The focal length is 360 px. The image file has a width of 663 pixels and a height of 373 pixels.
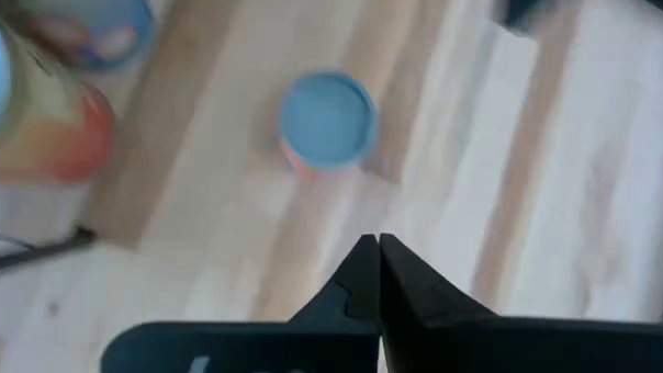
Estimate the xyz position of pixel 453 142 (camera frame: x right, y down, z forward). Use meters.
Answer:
(0.107, -0.039, 0.310)

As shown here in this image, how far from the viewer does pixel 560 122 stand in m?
0.34

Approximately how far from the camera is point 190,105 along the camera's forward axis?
26.2 cm

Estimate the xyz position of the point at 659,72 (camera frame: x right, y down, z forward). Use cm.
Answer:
(34.6, -12.0, 36.9)

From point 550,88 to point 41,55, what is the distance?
14.94 inches

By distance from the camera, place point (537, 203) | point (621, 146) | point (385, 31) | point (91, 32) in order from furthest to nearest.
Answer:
point (621, 146)
point (537, 203)
point (385, 31)
point (91, 32)

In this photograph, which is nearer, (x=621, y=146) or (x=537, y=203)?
(x=537, y=203)

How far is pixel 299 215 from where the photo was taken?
27.6 centimetres

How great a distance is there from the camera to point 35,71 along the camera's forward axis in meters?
0.12

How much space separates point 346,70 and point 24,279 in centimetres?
26.9

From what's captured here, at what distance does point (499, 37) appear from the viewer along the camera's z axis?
0.33 metres

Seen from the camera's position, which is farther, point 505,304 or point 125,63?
point 505,304

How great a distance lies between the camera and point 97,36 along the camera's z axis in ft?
0.57

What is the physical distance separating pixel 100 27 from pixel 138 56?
0.147ft

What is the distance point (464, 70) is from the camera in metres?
0.32

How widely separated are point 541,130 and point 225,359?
1.211 ft

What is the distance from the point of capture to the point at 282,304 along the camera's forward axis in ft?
0.88
